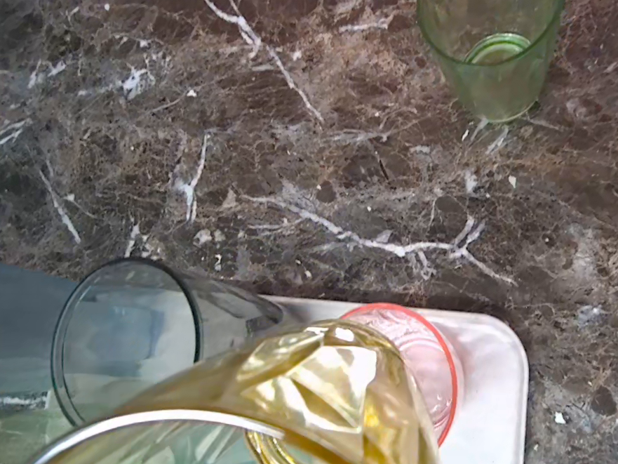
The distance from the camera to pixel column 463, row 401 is 0.299 m.
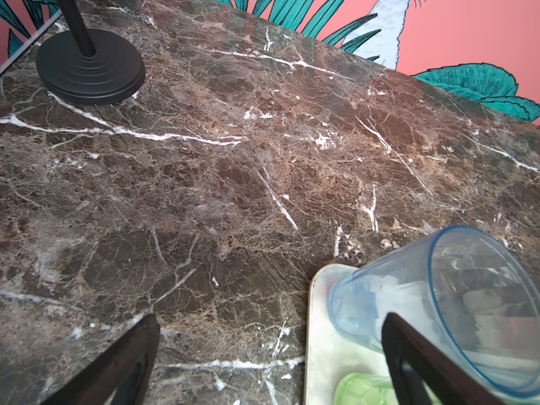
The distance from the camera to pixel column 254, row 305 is 0.233 m.
